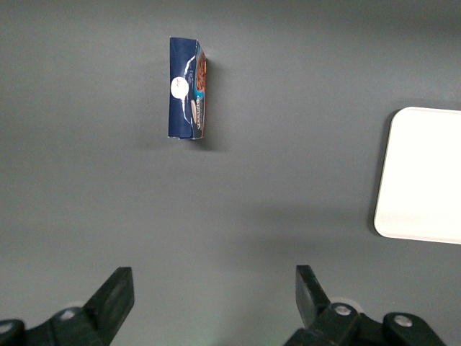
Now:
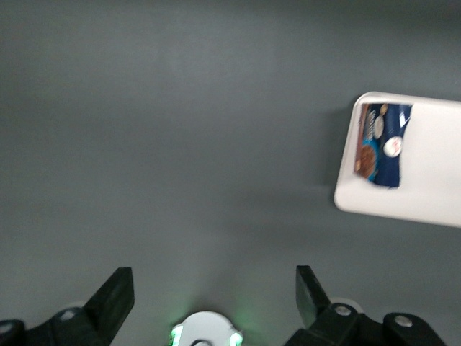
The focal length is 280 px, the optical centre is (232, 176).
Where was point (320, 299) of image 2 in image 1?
on the gripper
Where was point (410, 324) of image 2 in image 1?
on the gripper
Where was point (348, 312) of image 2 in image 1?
on the gripper
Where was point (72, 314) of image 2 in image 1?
on the gripper
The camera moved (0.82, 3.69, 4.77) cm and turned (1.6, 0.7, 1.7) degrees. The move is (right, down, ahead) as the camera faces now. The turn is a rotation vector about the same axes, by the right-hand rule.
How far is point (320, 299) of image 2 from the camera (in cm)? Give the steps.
Match in image 1: it moves with the camera, so can't triangulate
Depth by eye ≈ 11.3 cm
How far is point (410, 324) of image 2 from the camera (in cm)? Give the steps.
Match in image 1: it moves with the camera, so can't triangulate
Depth by eye ≈ 9.2 cm
